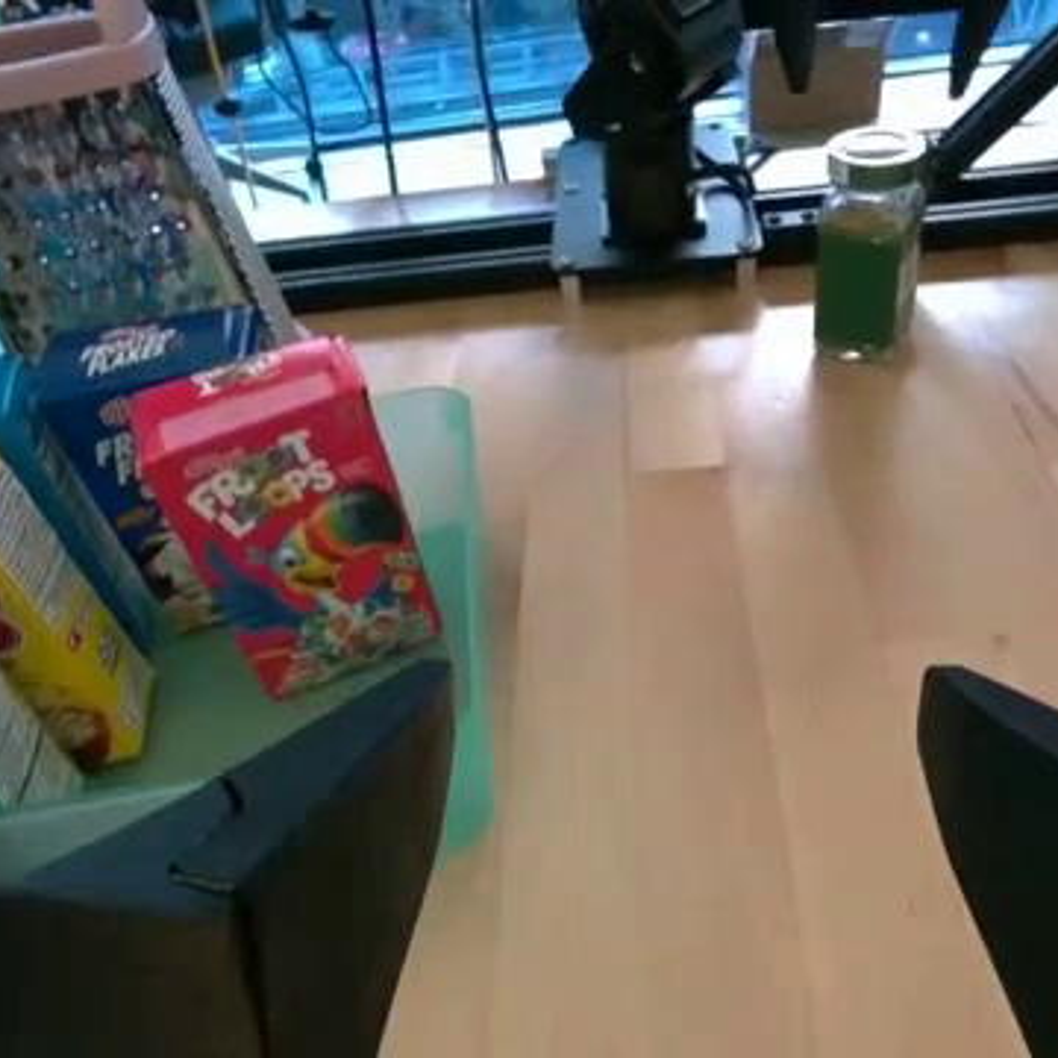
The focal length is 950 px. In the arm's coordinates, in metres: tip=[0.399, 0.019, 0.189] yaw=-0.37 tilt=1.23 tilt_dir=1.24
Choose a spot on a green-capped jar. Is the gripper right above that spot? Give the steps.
Green-capped jar: at (877, 192)
Where the gripper would land: below the picture
Error right in the picture ≈ 0.112 m
Error up in the picture ≈ 0.379 m
Picture right, in the arm's axes = (cos(yaw), sin(yaw)) = (cos(-0.37), sin(-0.37)) = (0.932, -0.362)
Picture up, in the arm's axes = (-sin(yaw), cos(yaw)) = (0.362, 0.932)
Move = error right * picture right + error up * picture up = 0.112 * (0.932, -0.362) + 0.379 * (0.362, 0.932) = (0.242, 0.313) m
Target = tip + move = (0.399, 0.019) + (0.242, 0.313) = (0.641, 0.332) m
Distance to move = sqrt(0.242^2 + 0.313^2) = 0.396 m
Lined up (within 0.02 m)? 0.396 >= 0.02, so no
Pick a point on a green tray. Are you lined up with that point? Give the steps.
Green tray: at (218, 721)
Where the gripper would land: below the picture
Error right in the picture ≈ -0.177 m
Error up in the picture ≈ 0.166 m
Picture right, in the arm's axes = (cos(yaw), sin(yaw)) = (cos(-0.37), sin(-0.37)) = (0.932, -0.362)
Picture up, in the arm's axes = (-sin(yaw), cos(yaw)) = (0.362, 0.932)
Move = error right * picture right + error up * picture up = -0.177 * (0.932, -0.362) + 0.166 * (0.362, 0.932) = (-0.105, 0.219) m
Target = tip + move = (0.399, 0.019) + (-0.105, 0.219) = (0.294, 0.238) m
Distance to move = sqrt((-0.105)^2 + 0.219^2) = 0.243 m
Lined up (within 0.02 m)? 0.243 >= 0.02, so no
